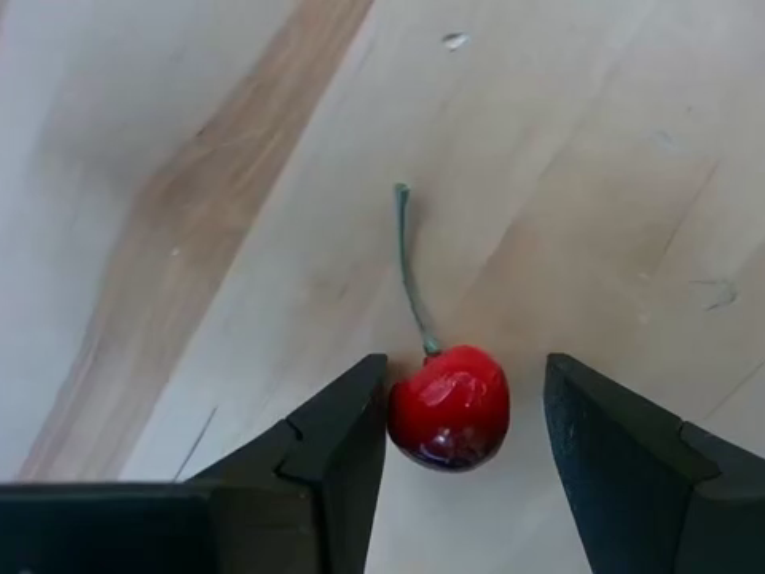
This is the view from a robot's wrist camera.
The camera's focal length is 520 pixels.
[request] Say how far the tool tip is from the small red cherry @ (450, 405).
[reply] The small red cherry @ (450, 405) sits 12 millimeters from the gripper's fingertips.
